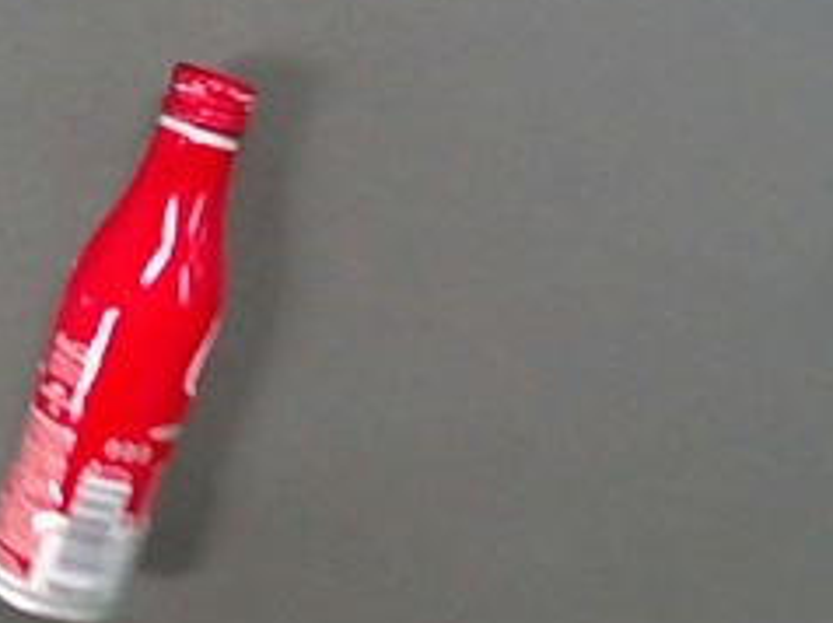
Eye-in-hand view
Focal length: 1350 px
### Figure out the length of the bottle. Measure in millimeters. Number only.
176

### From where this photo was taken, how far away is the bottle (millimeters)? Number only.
408

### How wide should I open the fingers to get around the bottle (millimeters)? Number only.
47

